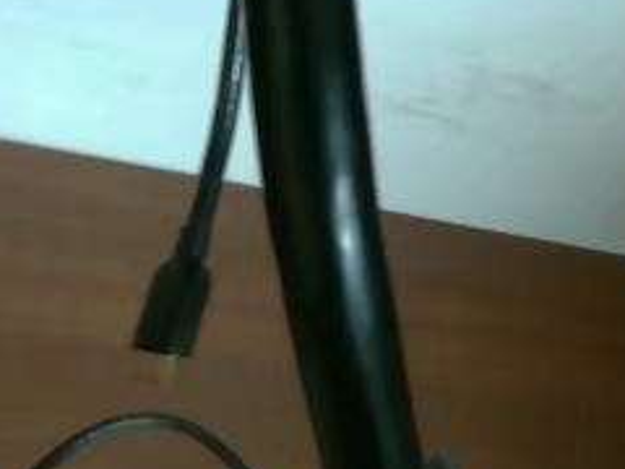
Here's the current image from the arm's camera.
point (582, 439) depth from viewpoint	0.69 meters
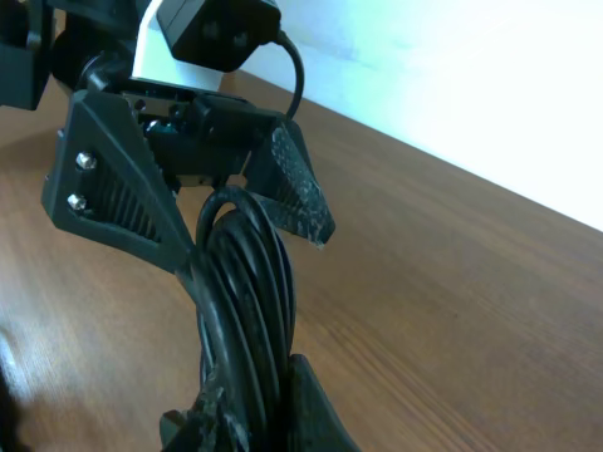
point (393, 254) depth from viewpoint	0.58 meters
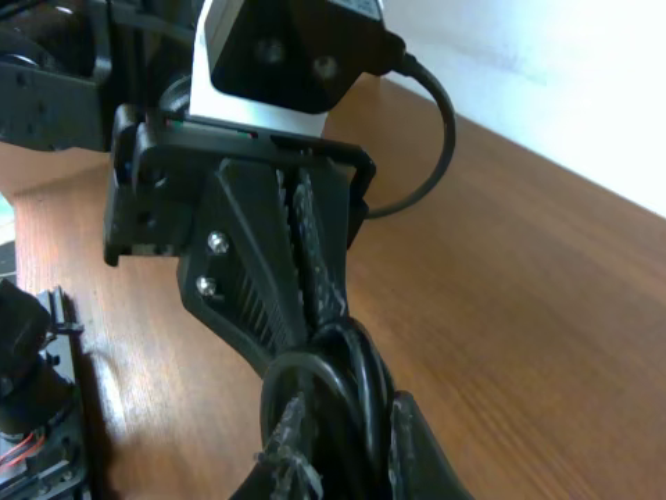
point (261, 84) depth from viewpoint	0.15 meters
